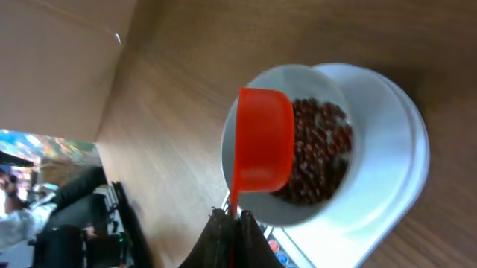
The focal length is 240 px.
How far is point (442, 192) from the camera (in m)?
0.171
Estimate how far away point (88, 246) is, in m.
0.443
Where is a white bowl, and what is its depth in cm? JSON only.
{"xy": [294, 79], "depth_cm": 19.2}
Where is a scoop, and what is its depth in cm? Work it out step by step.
Position in the image: (264, 129)
Opposite edges: (235, 151), (292, 155)
Size in the image = √((292 - 235)² + (155 - 151)²) = 57 px
Actual size ≈ 2.8 cm
Depth = focal length × actual size / size in the image = 240 × 2.8 / 57 = 11.8 cm
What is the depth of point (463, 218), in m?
0.161
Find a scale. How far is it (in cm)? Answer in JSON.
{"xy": [333, 241], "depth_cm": 19.7}
